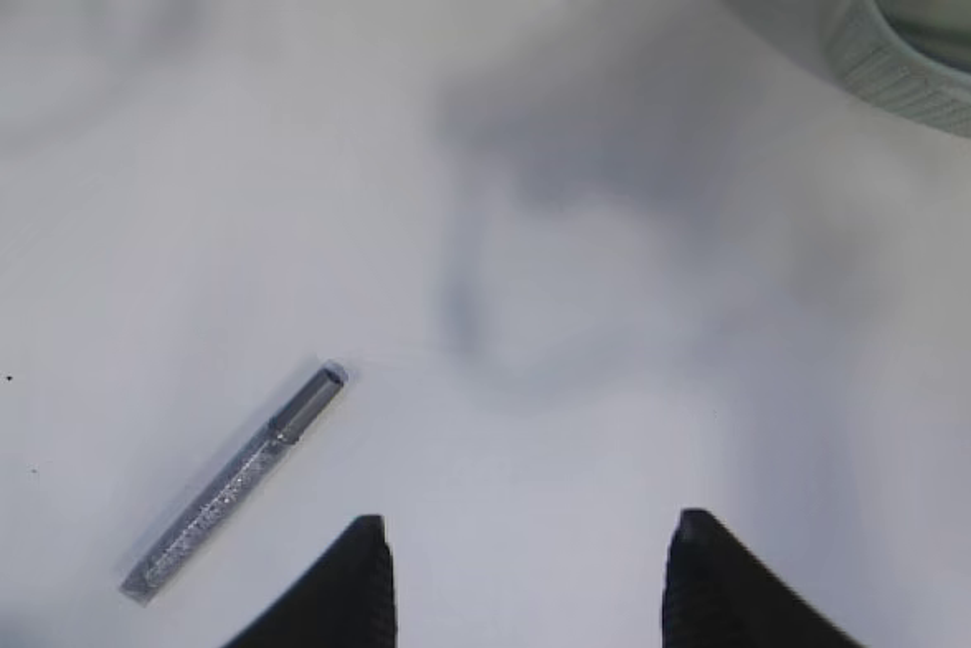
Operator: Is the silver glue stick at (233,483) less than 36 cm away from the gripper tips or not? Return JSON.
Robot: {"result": true}
